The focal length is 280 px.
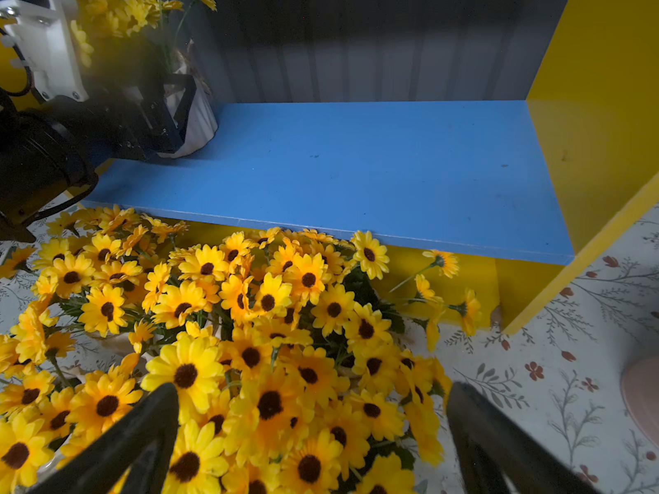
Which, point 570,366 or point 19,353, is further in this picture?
point 570,366

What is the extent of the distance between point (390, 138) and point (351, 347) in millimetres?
218

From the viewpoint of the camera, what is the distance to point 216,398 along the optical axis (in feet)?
0.512

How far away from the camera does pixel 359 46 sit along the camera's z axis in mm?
449

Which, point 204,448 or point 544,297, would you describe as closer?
point 204,448

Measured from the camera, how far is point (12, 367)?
7.67 inches

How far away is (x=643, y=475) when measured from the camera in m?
0.247

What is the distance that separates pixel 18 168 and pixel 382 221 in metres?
0.287

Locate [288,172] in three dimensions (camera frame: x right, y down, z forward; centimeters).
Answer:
(-4.5, -7.5, 29.7)

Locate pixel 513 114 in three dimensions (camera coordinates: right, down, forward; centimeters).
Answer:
(20.2, -13.7, 31.3)

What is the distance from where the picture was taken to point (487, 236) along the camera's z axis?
226 millimetres

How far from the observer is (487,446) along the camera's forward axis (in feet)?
0.253

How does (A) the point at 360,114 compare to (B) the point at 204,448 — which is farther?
(A) the point at 360,114

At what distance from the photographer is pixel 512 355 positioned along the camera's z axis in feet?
1.013

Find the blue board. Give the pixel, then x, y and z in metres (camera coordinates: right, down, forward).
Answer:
[361, 171], at (0.032, -0.072, 0.285)

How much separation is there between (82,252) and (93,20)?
0.630 feet

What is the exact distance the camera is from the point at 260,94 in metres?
0.544

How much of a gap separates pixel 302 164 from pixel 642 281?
41.3 centimetres
